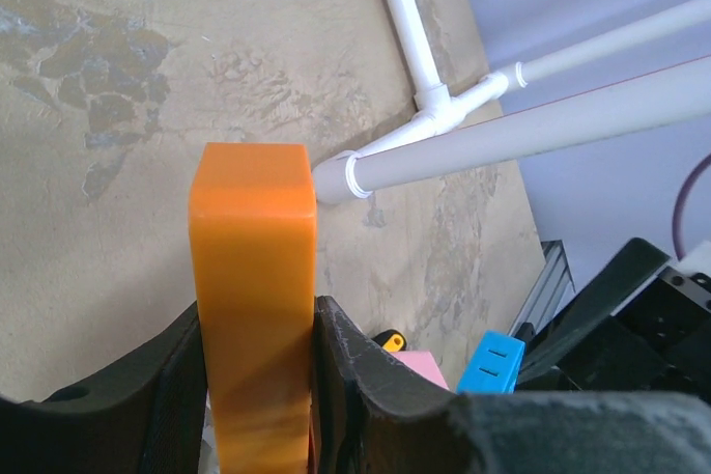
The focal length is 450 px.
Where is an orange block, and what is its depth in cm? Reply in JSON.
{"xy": [251, 203], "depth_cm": 10.1}
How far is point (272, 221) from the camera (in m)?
0.10
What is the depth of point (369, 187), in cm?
31.5
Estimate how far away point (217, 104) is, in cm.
30.5
